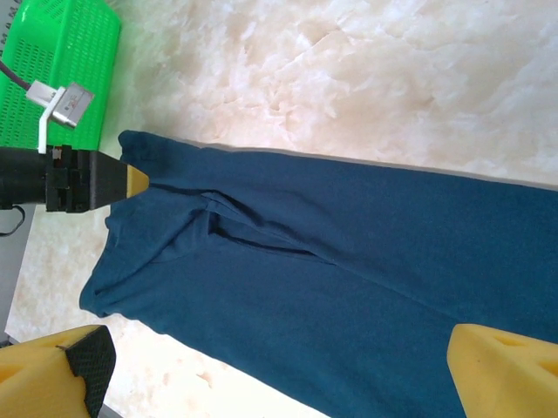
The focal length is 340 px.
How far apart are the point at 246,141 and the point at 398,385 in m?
0.27

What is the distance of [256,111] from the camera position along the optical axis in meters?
0.38

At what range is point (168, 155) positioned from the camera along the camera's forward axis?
43.7cm

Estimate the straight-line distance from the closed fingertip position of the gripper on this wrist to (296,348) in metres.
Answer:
0.22

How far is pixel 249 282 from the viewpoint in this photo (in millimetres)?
335

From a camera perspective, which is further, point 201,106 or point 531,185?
point 201,106

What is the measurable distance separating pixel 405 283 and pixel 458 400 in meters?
0.08

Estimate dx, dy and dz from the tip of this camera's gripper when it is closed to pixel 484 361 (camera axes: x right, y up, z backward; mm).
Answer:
(47, 1, 15)

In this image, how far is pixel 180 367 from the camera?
370 mm

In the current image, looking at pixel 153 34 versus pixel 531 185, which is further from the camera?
pixel 153 34

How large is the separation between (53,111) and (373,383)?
37.7 cm

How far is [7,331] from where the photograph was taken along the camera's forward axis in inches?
25.00

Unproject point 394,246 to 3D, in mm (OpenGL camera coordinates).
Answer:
(89, -26, -264)

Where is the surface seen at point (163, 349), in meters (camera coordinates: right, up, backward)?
(-0.132, -0.157, -0.390)

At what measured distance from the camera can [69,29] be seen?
20.24 inches

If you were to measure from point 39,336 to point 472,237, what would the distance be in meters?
0.65

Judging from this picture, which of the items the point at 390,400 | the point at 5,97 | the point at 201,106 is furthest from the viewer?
the point at 5,97

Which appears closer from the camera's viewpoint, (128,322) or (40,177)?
(40,177)

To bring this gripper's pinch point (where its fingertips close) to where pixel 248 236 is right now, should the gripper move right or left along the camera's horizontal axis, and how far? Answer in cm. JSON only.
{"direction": "left", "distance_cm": 3.1}

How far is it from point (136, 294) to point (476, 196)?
390 millimetres

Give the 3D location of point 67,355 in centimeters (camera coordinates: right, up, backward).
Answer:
(-4.7, -3.2, -7.6)

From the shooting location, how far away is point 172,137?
1.506ft

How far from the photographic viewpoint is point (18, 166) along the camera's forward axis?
0.32 meters

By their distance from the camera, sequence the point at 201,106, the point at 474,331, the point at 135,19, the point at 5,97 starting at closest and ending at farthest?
the point at 474,331 < the point at 201,106 < the point at 135,19 < the point at 5,97

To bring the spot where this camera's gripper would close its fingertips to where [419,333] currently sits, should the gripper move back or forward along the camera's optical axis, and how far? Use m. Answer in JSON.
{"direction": "forward", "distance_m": 0.150}

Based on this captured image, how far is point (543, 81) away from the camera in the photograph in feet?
0.76

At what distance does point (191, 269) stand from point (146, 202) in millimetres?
122
